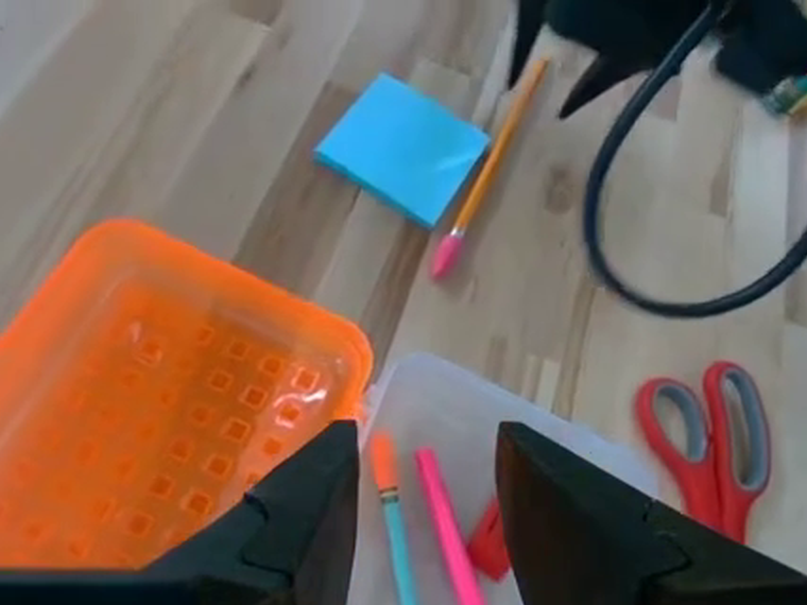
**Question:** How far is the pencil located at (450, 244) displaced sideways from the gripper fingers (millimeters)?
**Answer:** right 26 millimeters

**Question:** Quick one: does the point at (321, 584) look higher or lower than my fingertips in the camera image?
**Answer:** lower

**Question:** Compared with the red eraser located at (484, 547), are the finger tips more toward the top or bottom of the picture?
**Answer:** top

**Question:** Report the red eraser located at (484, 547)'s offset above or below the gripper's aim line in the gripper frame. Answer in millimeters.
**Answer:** down 120 millimeters

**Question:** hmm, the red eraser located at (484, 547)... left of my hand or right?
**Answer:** right

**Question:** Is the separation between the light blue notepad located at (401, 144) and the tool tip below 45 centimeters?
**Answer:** yes

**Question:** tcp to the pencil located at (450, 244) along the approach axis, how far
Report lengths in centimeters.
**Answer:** around 23.2 centimeters

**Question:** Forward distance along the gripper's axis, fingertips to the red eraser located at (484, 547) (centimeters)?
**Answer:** around 12.7 centimeters

